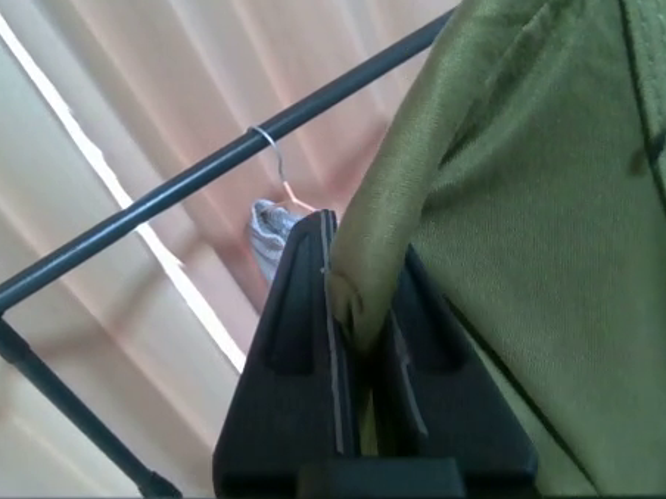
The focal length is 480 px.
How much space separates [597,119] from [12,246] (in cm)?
54.9

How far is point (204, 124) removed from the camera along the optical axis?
56.8 cm

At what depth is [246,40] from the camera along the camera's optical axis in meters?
0.559

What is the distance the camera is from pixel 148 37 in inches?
19.97

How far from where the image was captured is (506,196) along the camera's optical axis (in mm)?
159

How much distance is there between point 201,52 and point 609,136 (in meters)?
0.479

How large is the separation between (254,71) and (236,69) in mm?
22

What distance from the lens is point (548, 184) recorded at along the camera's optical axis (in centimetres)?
16.4

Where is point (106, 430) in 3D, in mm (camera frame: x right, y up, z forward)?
(-236, -189, 486)

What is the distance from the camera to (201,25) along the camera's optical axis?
530mm

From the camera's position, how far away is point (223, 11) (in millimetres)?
536

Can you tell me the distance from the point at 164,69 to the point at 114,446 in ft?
1.359

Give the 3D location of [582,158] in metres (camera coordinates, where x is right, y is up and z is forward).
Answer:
(0.086, 0.032, 0.170)

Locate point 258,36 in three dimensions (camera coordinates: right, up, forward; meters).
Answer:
(-0.089, 0.254, 0.564)

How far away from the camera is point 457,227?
15.4cm

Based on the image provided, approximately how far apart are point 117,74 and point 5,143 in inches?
5.25

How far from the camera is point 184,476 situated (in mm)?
770
